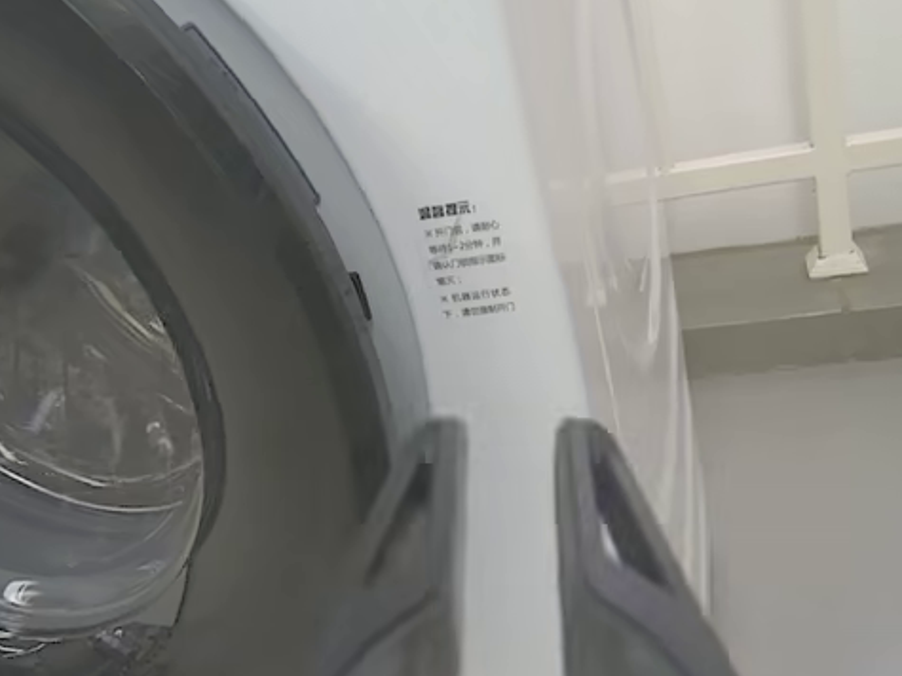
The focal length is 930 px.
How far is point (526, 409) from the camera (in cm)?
36.8
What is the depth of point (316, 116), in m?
0.345
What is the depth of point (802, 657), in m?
0.742
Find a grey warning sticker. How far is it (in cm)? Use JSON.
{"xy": [464, 236], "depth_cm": 34.2}
